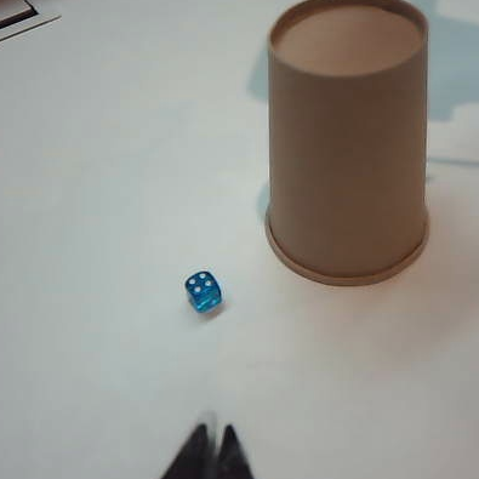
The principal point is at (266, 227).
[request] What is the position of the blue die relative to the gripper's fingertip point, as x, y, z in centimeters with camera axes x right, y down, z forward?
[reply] (-1.6, -1.3, 12.5)
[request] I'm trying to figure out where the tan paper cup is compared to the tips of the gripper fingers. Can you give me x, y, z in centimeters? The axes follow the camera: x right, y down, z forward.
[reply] (3.6, -9.5, 8.5)
